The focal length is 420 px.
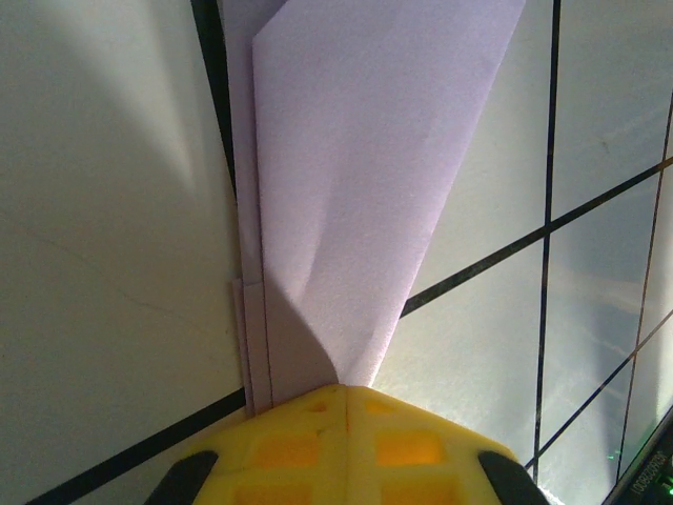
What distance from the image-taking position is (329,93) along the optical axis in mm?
75

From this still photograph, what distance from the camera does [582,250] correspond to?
156 mm

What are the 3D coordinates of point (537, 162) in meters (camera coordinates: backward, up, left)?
(-0.124, 0.028, -0.061)

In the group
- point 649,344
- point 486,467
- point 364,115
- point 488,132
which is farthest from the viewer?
point 649,344

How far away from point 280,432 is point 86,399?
3.1 cm

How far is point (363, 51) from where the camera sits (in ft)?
0.252

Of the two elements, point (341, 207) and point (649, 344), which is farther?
point (649, 344)

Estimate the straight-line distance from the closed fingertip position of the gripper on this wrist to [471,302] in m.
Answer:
0.050

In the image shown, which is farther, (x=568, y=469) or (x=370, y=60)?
(x=568, y=469)

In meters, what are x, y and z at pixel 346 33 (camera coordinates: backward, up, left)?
(-0.074, 0.040, -0.002)

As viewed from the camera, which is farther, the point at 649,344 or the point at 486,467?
the point at 649,344

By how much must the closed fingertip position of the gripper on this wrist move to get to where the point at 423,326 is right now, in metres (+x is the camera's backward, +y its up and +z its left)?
(-0.014, 0.016, -0.022)

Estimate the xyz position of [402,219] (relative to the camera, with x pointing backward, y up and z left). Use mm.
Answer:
(-94, 8, -15)

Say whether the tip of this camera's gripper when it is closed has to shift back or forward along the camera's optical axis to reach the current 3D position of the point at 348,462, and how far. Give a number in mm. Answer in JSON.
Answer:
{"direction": "back", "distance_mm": 32}

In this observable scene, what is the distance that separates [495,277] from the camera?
0.124 meters

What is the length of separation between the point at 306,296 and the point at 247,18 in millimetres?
49

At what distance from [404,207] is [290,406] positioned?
0.159ft

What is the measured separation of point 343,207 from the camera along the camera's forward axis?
0.272ft

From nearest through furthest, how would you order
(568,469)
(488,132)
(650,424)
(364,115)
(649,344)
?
1. (364,115)
2. (488,132)
3. (568,469)
4. (649,344)
5. (650,424)

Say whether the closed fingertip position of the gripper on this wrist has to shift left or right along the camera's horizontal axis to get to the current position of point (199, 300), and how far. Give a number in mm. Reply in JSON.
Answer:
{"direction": "left", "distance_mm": 24}

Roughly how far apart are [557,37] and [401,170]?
7.0 centimetres

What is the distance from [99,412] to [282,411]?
0.030 m

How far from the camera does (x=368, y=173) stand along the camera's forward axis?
0.278 ft

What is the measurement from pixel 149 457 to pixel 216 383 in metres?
0.016

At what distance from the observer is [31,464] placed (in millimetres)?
60

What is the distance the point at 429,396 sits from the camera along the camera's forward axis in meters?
0.117

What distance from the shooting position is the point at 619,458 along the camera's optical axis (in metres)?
0.253
